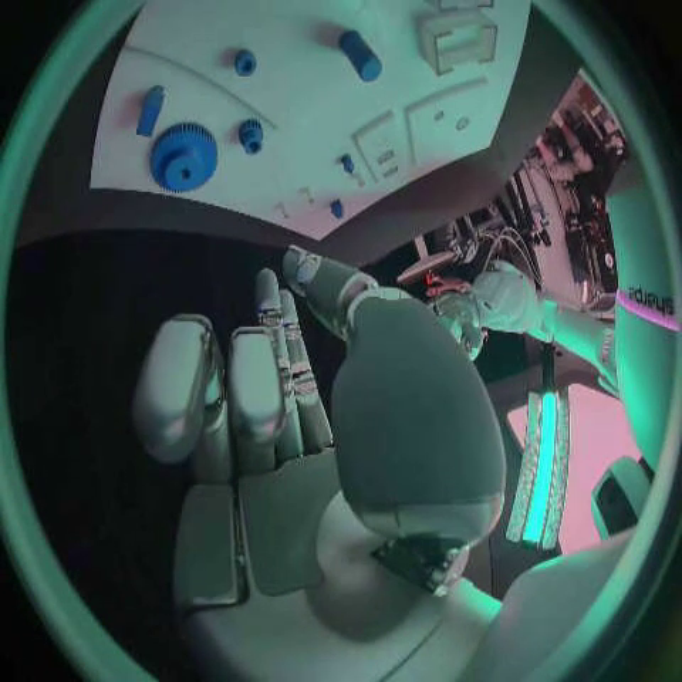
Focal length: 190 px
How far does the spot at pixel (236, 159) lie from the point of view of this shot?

14.0 cm

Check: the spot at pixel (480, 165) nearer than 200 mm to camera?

no

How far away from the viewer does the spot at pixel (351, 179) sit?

24.5 cm

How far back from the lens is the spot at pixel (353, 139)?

17.5 cm

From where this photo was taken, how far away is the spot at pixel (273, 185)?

19.8 cm

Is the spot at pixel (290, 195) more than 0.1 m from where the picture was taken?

yes

